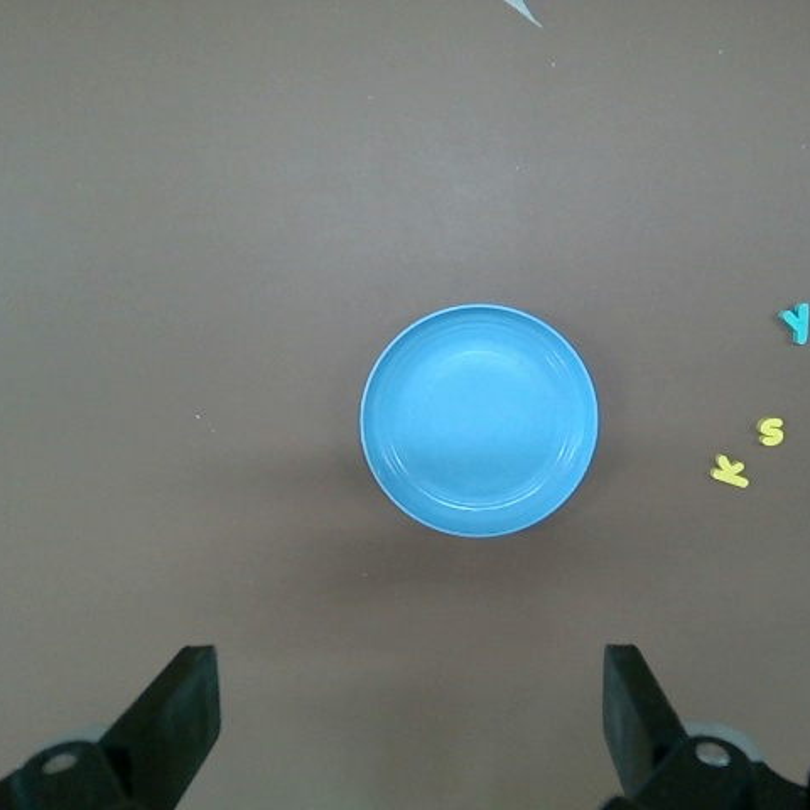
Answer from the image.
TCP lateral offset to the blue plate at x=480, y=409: right: 3.2 cm
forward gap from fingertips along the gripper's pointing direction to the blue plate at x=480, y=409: 40.1 cm
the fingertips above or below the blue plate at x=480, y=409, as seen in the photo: below
